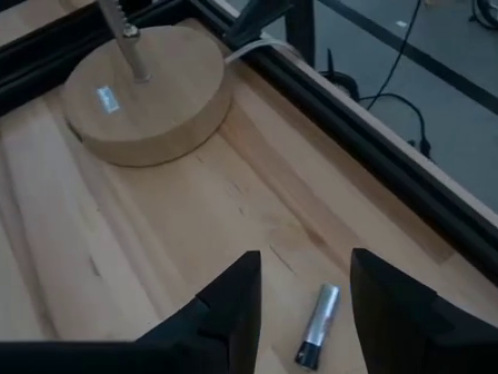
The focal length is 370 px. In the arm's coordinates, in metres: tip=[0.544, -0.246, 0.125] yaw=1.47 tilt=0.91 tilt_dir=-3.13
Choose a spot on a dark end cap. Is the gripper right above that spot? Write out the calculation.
Dark end cap: at (308, 354)
Going straight down, the gripper lands at: (310, 337)
Gap right in the picture ~ -0.001 m
Gap up in the picture ~ -0.008 m
Picture right, in the arm's axes = (cos(yaw), sin(yaw)) = (cos(1.47), sin(1.47)) = (0.101, 0.995)
Picture up, in the arm's axes = (-sin(yaw), cos(yaw)) = (-0.995, 0.101)
Move = gap right * picture right + gap up * picture up = -0.001 * (0.101, 0.995) + (-0.008) * (-0.995, 0.101) = (0.008, -0.002) m
Target = tip + move = (0.544, -0.246) + (0.008, -0.002) = (0.552, -0.248) m
Distance to move = sqrt(0.008**2 + (-0.002)**2) = 0.008 m
Lined up (within 0.02 m)? 0.008 < 0.02, so yes
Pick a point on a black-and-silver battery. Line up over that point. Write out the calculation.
Black-and-silver battery: at (328, 301)
Going straight down, the gripper lands at: (310, 337)
Gap right in the picture ~ 0.012 m
Gap up in the picture ~ 0.021 m
Picture right, in the arm's axes = (cos(yaw), sin(yaw)) = (cos(1.47), sin(1.47)) = (0.101, 0.995)
Picture up, in the arm's axes = (-sin(yaw), cos(yaw)) = (-0.995, 0.101)
Move = gap right * picture right + gap up * picture up = 0.012 * (0.101, 0.995) + 0.021 * (-0.995, 0.101) = (-0.020, 0.014) m
Target = tip + move = (0.544, -0.246) + (-0.020, 0.014) = (0.524, -0.232) m
Distance to move = sqrt((-0.020)**2 + 0.014**2) = 0.024 m
Lined up before moving (within 0.02 m)? 0.024 >= 0.02, so no
